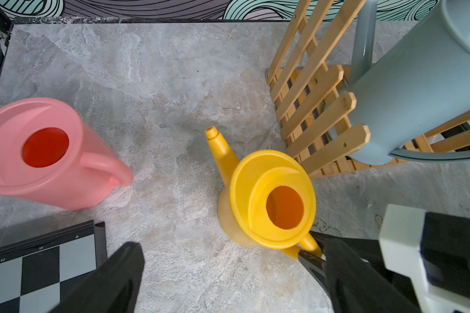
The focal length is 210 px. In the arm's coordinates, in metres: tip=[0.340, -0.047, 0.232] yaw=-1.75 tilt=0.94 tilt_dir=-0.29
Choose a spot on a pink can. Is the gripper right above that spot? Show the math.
Pink can: pixel (35, 153)
Spot straight below the gripper: (211, 246)
Error right in the image ≈ -0.186 m
Error up in the image ≈ 0.081 m
Image right, in the arm's axes = (cos(yaw), sin(yaw)) = (cos(-1.75), sin(-1.75)) = (-0.178, -0.984)
Image up, in the arm's axes = (-sin(yaw), cos(yaw)) = (0.984, -0.178)
Move = error right × image right + error up × image up = -0.186 × (-0.178, -0.984) + 0.081 × (0.984, -0.178) = (0.113, 0.169) m
New position = tip + move = (0.340, -0.047) + (0.113, 0.169) = (0.453, 0.122) m
Length of the move = √(0.113² + 0.169²) = 0.203 m
Lined up (within 0.02 m)? 0.203 ≥ 0.02, so no
